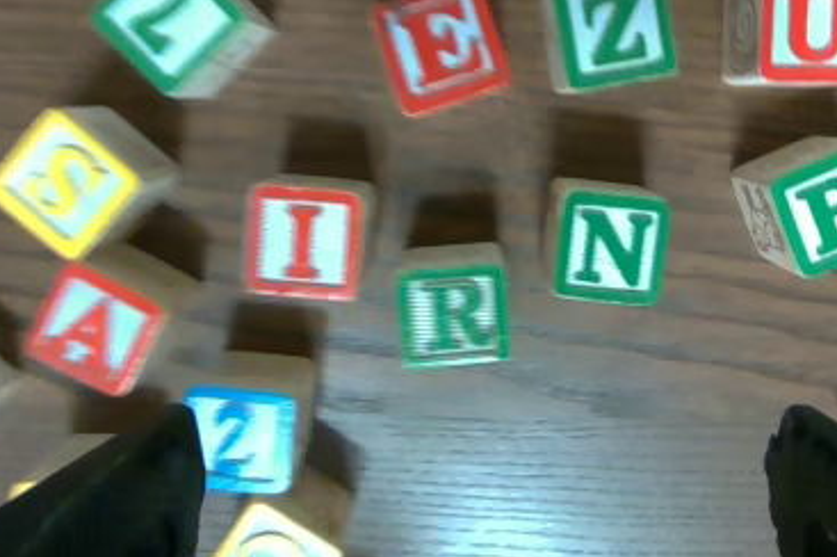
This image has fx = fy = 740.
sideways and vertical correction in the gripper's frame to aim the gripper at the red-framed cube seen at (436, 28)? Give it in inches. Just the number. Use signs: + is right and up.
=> (-0.4, 1.0)
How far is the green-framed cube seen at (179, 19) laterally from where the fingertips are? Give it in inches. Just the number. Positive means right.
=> -3.0
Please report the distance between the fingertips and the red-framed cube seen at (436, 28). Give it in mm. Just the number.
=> 123
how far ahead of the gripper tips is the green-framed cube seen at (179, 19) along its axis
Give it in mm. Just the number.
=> 119
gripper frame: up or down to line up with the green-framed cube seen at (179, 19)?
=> up
